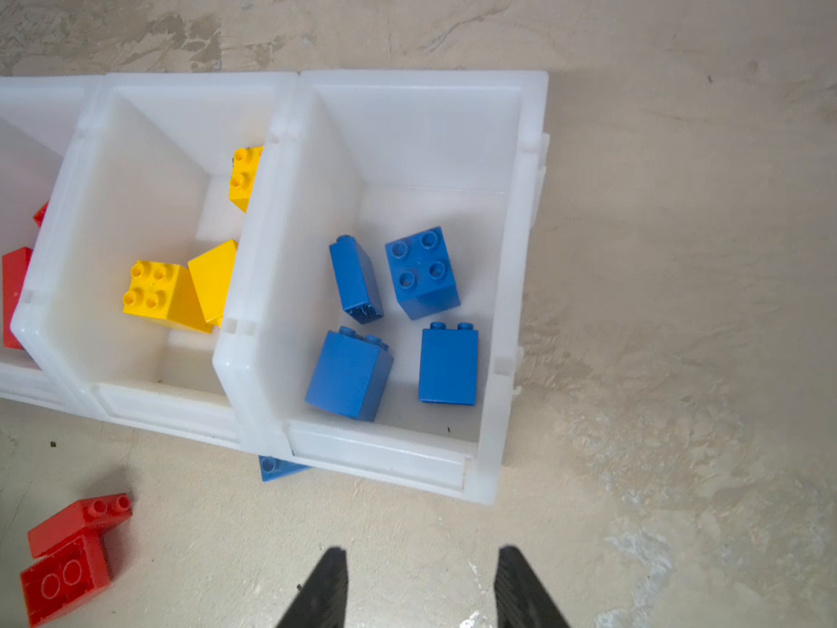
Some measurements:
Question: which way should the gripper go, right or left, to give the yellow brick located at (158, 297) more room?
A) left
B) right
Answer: B

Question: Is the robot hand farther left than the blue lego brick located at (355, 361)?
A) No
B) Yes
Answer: A

